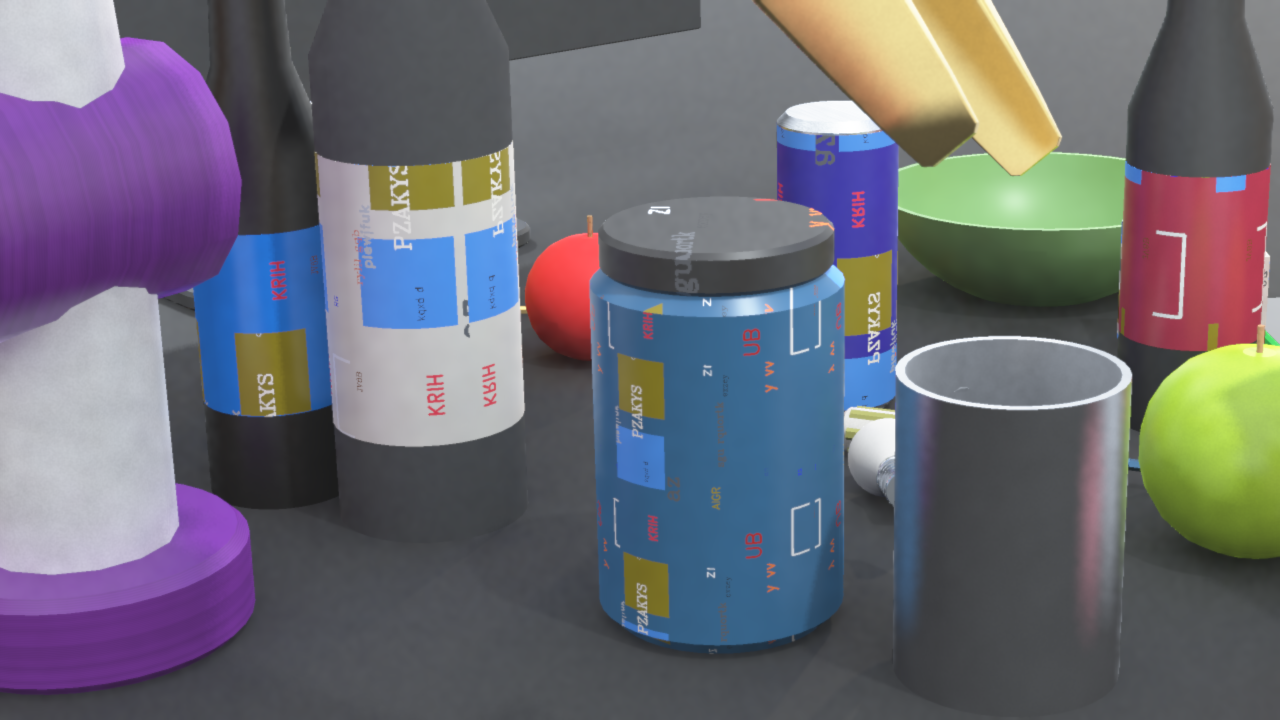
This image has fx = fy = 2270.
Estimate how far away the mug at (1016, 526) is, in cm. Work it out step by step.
Actual size ~ 7.4 cm
Opposite edges: (894, 525), (1124, 527)
Size in pixels = sqrt((1124 - 894)**2 + (527 - 525)**2) = 230 px
Depth = focal length * actual size / size in pixels = 2270 * 7.4 / 230 = 73.0 cm
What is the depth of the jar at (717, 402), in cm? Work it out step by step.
Actual size ~ 15.9 cm
Opposite edges: (717, 197), (717, 653)
Size in pixels = 653 - 197 = 456 px
Depth = focal length * actual size / size in pixels = 2270 * 15.9 / 456 = 79.2 cm
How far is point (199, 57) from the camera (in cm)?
122.9
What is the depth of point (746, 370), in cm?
74.4
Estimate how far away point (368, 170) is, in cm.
84.0
